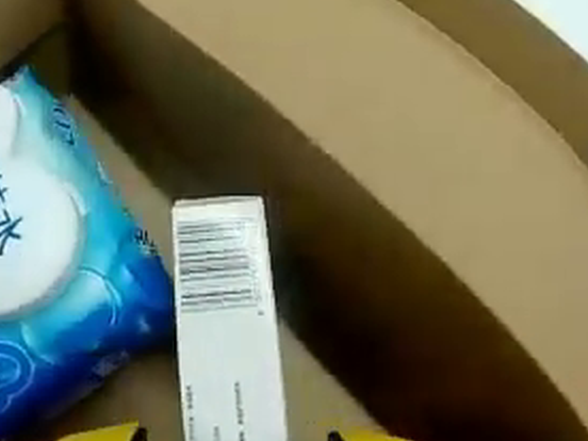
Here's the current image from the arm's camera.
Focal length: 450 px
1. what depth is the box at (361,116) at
Around 5.1 inches.
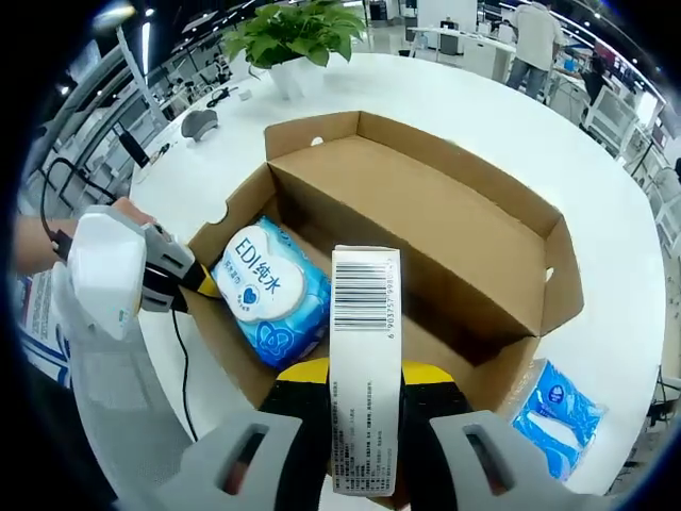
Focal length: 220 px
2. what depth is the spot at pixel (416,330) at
Around 8.1 inches.
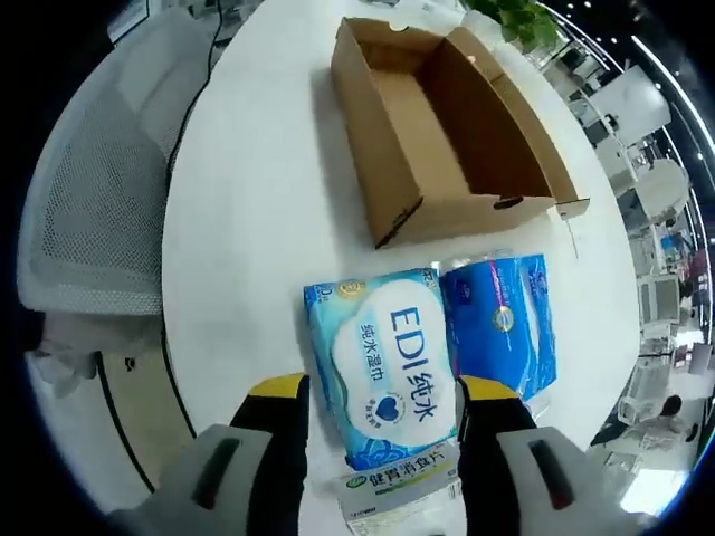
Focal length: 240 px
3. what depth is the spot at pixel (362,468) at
Around 4.8 inches.
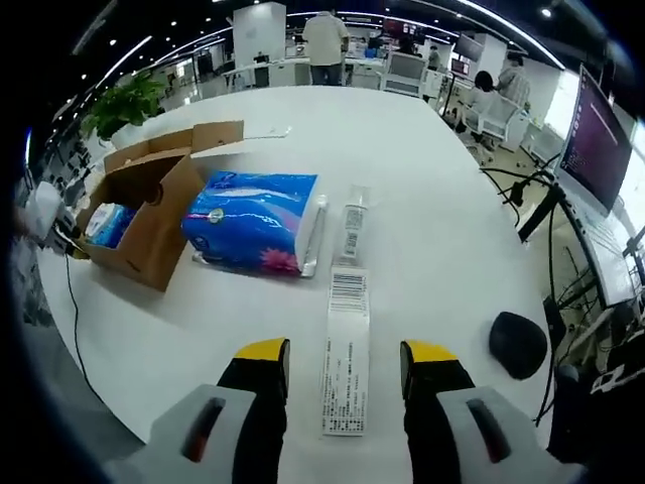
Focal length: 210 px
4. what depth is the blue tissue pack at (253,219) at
Around 6.9 inches.
